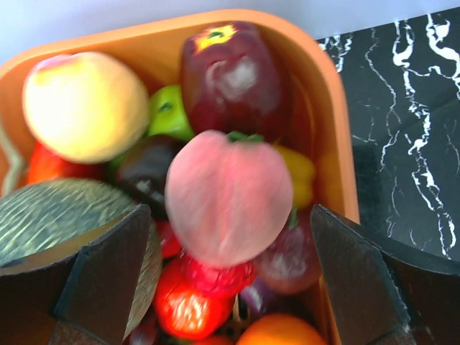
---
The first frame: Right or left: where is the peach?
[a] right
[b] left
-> b
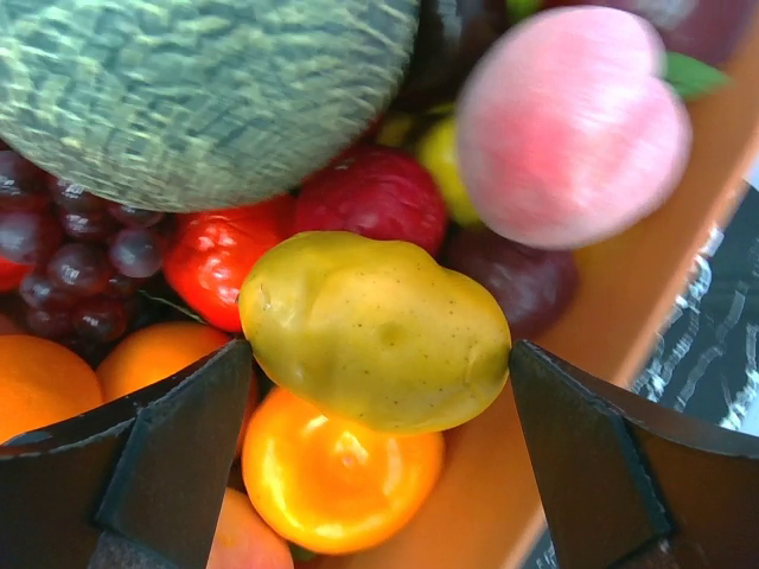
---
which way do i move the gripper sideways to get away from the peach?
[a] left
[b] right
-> a
